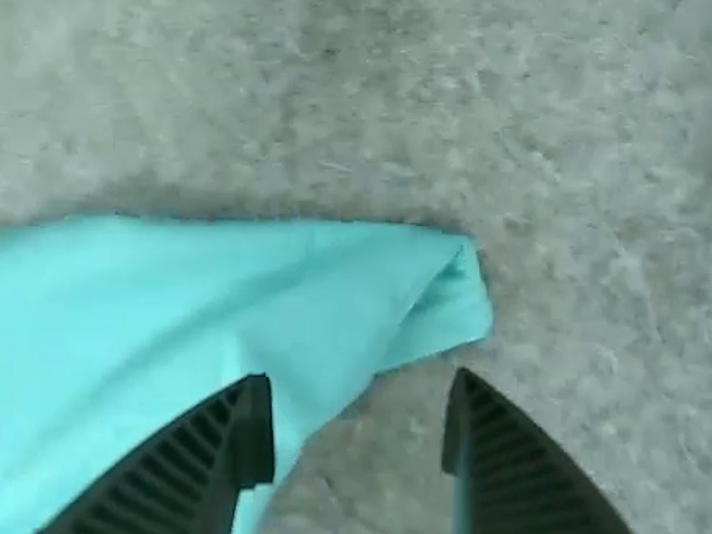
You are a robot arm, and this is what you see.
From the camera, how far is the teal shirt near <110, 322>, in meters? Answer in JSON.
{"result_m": 0.258}
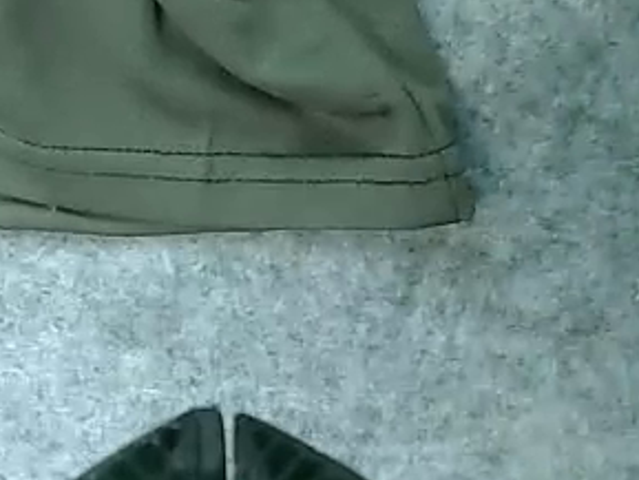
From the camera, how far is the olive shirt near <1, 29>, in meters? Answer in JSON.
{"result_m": 0.217}
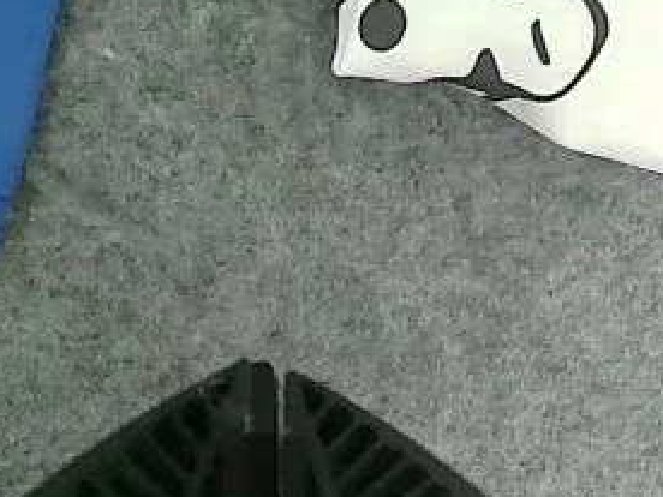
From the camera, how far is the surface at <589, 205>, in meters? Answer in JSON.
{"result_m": 0.268}
